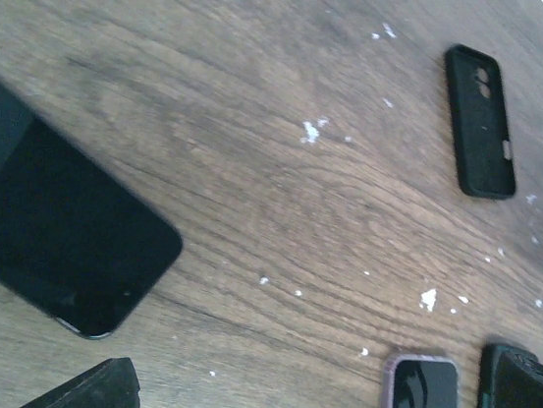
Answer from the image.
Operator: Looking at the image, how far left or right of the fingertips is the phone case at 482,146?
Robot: 0.166 m right.
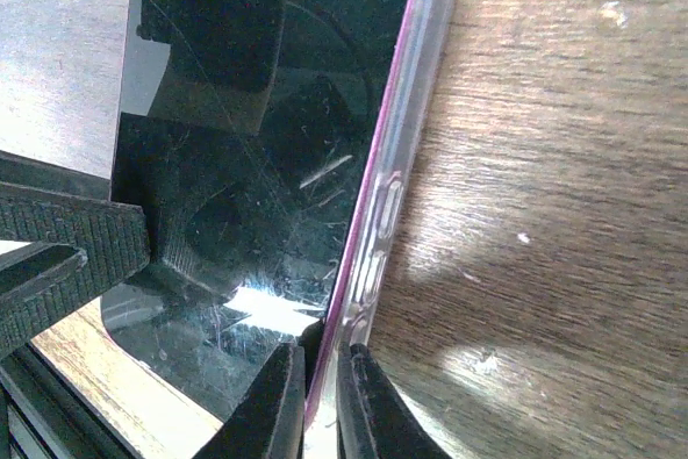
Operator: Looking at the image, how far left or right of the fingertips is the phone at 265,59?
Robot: 0.012 m left.
